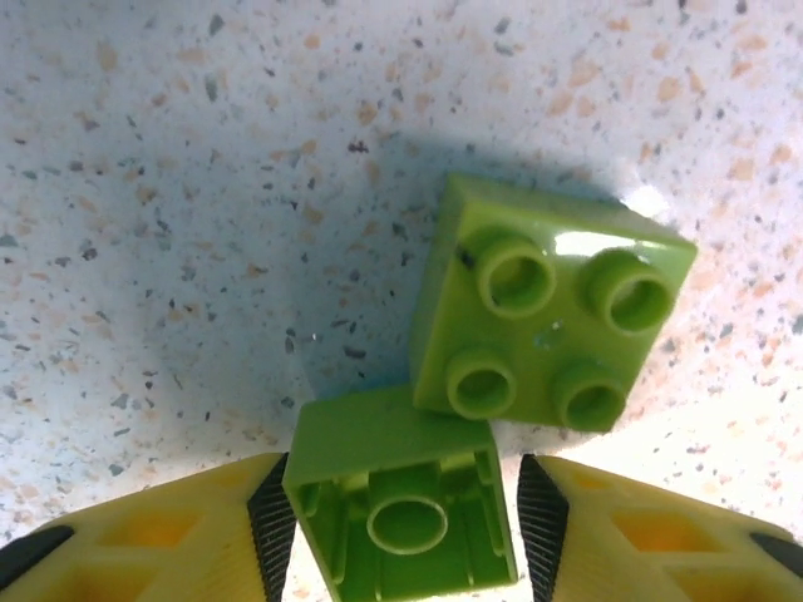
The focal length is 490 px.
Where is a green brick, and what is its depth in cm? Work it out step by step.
Location: (394, 485)
Edge pixels: (295, 511), (500, 477)
Span in pixels = √((500 - 295)² + (511 - 477)²) = 208 px
Actual span ≈ 3.1 cm
Depth = focal length × actual span / span in pixels = 490 × 3.1 / 208 = 7.3 cm
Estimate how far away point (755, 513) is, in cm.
11.1
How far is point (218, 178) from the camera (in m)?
0.075
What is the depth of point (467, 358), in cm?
6.6
